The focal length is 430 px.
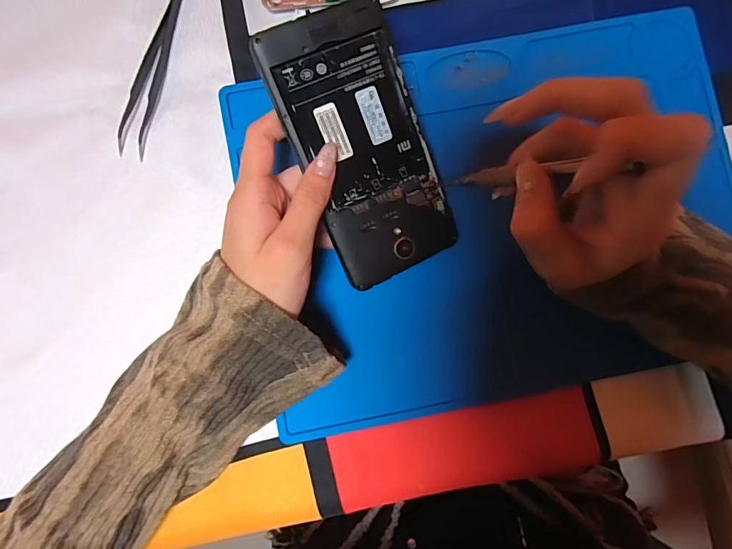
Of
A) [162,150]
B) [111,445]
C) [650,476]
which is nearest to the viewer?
[111,445]

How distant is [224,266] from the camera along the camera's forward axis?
214 millimetres

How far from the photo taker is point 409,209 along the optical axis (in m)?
0.25

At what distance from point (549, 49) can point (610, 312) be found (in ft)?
0.57

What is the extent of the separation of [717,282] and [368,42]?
0.22 meters

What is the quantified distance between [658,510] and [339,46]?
3.868ft

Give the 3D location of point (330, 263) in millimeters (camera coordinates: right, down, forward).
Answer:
(-23, -8, 268)

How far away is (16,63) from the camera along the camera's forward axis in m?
0.26

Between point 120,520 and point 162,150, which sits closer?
point 120,520

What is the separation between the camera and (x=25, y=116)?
0.27 metres

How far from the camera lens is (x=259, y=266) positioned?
0.676 feet

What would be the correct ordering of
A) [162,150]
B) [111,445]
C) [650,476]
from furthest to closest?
[650,476], [162,150], [111,445]

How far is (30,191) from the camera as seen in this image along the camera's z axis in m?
0.26

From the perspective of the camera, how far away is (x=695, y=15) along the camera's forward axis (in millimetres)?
282

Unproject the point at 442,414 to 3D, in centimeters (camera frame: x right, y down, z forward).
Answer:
(4.8, 8.8, 27.8)

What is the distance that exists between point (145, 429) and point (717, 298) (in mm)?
293

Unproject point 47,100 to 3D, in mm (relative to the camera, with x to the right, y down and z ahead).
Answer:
(-204, -112, 265)

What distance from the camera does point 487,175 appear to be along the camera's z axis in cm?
21.5

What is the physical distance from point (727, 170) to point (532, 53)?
0.492 feet

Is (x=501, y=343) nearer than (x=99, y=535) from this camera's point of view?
No

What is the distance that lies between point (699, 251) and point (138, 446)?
308 millimetres

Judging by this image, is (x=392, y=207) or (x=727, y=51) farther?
(x=727, y=51)

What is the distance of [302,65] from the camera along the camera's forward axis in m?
0.22
